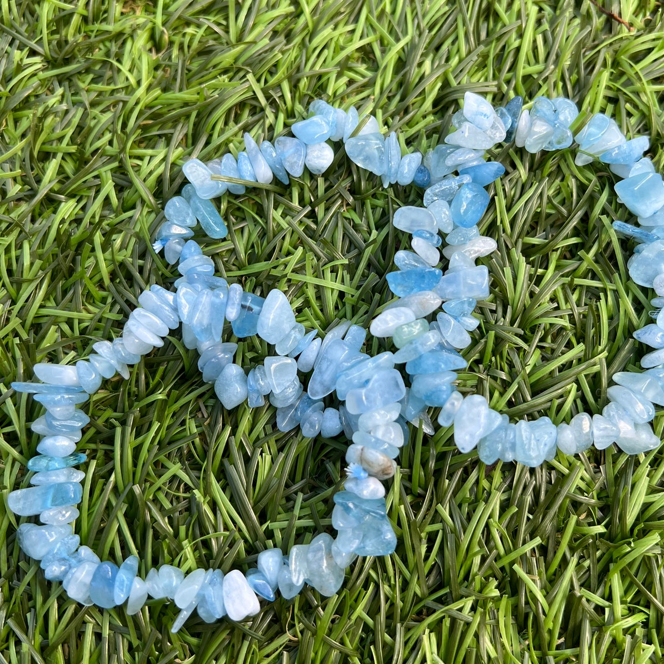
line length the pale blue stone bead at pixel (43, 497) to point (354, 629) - 67 mm
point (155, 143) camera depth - 219 mm
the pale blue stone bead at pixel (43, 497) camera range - 200 mm
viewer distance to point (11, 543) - 204 mm
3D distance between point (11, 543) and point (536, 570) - 107 mm
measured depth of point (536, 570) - 199 mm
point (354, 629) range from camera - 197 mm
